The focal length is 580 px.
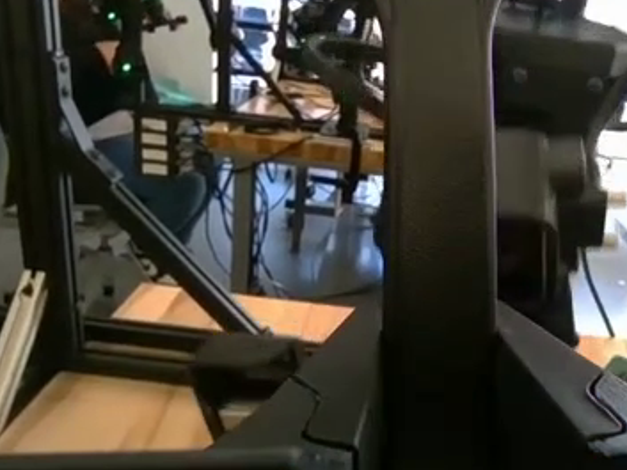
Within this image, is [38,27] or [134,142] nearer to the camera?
[38,27]

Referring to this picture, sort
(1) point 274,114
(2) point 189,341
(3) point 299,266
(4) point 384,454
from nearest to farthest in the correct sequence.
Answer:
(4) point 384,454, (2) point 189,341, (1) point 274,114, (3) point 299,266

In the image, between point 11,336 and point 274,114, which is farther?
point 274,114

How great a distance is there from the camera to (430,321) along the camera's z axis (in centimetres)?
9.0

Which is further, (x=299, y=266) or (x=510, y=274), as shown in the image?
(x=299, y=266)

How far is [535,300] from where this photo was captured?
16.9 centimetres

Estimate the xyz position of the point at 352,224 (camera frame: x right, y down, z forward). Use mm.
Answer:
(202, -53, 2878)

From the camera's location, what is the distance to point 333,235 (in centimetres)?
275.6

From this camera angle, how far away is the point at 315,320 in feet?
2.288

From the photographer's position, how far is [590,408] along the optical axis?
6.4 centimetres

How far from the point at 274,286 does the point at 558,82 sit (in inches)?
82.51

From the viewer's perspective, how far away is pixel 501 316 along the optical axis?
0.096 meters

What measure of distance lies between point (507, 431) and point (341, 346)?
0.095 feet

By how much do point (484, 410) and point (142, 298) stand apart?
0.671 meters

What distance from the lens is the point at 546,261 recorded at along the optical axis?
0.158m

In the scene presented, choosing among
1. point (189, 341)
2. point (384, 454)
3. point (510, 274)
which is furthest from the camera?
point (189, 341)

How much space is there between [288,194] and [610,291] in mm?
1673

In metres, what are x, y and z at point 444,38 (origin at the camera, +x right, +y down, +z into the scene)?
(0.023, -0.034, 0.097)

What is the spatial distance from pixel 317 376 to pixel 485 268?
0.034 meters

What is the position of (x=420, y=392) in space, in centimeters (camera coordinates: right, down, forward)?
(1.7, 2.5, 8.9)

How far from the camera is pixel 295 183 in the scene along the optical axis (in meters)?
2.804

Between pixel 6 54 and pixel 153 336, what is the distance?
0.974 ft

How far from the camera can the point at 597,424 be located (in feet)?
0.198
